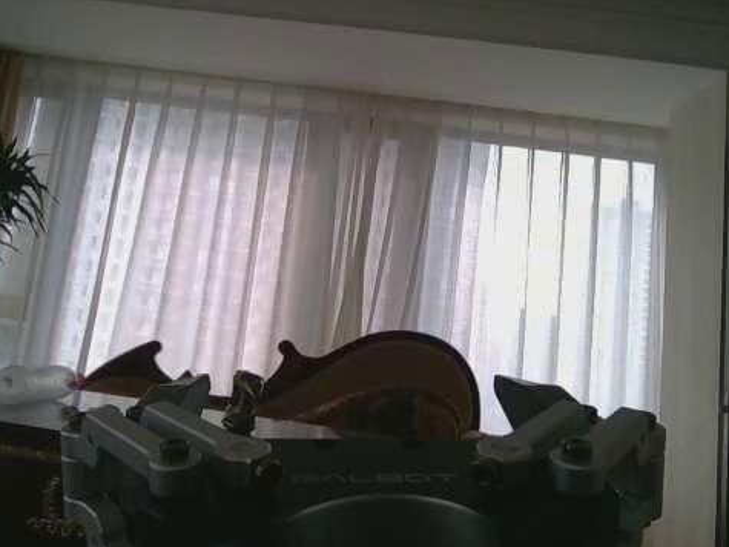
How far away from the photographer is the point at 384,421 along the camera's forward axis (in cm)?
215.2

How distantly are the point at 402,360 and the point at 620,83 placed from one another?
4.920 ft

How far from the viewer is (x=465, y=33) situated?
234.6cm

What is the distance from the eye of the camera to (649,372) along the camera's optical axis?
309.4cm

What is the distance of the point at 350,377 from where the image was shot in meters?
2.408

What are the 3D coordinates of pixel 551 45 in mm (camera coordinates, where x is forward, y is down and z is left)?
(2349, -890, -727)

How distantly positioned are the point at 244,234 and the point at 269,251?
15.9 centimetres

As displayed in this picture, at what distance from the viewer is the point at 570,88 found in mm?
2713

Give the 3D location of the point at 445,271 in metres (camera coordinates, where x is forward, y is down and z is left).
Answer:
(3.152, -0.014, -0.415)

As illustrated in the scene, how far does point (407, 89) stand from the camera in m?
2.957

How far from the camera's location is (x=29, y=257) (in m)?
3.057

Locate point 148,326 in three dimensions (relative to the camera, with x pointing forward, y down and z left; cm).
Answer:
(303.3, 27.2, 111.4)

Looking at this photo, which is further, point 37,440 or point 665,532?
point 665,532

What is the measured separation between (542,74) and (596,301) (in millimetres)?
1210

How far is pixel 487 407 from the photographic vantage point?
3.020 m

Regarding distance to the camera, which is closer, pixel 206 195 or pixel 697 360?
pixel 697 360

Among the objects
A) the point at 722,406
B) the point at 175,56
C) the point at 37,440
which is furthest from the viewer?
the point at 175,56

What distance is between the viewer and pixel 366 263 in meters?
3.123

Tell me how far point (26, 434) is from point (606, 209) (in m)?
3.017

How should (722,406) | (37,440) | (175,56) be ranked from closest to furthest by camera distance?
(37,440), (722,406), (175,56)

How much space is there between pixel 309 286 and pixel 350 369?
771 mm

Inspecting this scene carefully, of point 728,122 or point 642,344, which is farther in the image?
point 642,344

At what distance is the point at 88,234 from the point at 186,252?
0.540 meters
